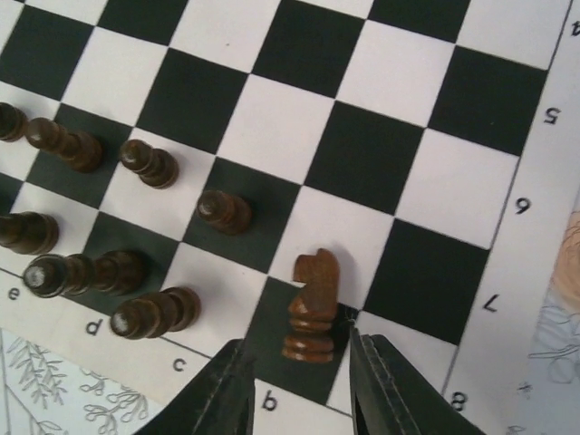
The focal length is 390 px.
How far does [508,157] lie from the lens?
0.471ft

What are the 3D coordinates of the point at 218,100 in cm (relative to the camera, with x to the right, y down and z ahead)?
(-2.9, -4.8, 16.1)

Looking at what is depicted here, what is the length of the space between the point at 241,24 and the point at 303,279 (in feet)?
0.359

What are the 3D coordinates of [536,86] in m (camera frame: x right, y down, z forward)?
(0.095, -0.050, 0.146)

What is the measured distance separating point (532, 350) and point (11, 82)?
9.36 inches

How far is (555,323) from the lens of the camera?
13.5cm

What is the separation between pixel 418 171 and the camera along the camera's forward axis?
0.147 metres

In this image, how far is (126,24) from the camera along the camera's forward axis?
0.171 m

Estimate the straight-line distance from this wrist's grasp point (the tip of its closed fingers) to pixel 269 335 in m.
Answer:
0.053

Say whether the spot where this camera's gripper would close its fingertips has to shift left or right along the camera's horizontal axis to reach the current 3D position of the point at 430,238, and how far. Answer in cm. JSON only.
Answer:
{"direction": "right", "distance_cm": 4.7}

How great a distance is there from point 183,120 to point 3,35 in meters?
0.096

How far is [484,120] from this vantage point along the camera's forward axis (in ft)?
0.481

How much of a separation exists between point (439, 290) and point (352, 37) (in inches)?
4.16

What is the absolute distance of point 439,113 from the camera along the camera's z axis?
14.9cm

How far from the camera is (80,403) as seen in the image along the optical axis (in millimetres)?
152

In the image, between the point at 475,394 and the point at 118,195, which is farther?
the point at 118,195

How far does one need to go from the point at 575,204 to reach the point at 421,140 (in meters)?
0.061

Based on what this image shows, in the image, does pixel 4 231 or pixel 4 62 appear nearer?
pixel 4 231

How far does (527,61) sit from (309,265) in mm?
116

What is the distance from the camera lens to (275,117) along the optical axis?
15.7 centimetres

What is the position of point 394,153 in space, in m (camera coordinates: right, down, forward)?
(0.040, -0.025, 0.149)

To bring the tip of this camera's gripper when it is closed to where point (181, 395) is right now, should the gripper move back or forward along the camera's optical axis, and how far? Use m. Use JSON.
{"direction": "back", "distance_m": 0.030}

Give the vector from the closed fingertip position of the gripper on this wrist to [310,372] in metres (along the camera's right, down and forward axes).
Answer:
(0.002, 0.022, 0.047)

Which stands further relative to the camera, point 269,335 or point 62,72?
point 62,72

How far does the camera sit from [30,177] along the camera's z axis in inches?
6.55
